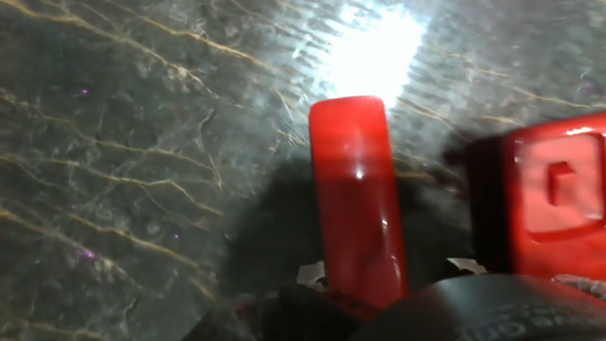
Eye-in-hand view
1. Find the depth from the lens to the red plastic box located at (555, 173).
8.9 inches.
